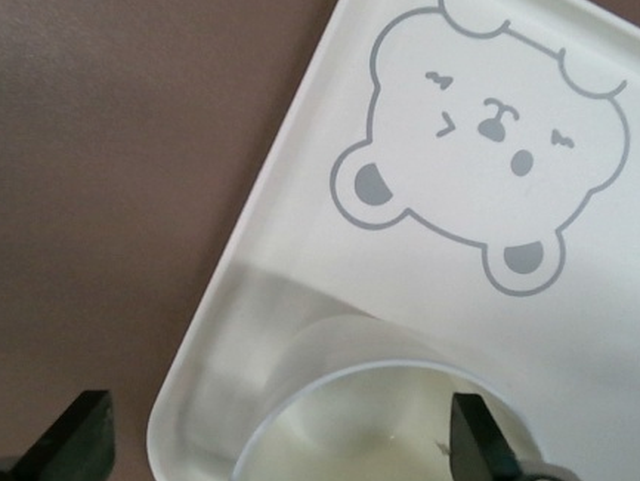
<question>Can you tell how far the point at (297, 290) is from the camera (centimetres)?</question>
<answer>20.9</answer>
<question>Distance of the point at (79, 93) from the lens (centimetres)?</question>
<answer>19.7</answer>
<question>Compute the norm of the vector from the point at (215, 259) to the point at (101, 301). Use centimetres.</question>
<answer>4.3</answer>
<question>What's the camera depth reading for the point at (138, 221) (centimetres)?</question>
<answer>20.4</answer>
<question>What distance is there between the point at (138, 221) and the point at (297, 290) (centimetres)?</question>
<answer>6.2</answer>
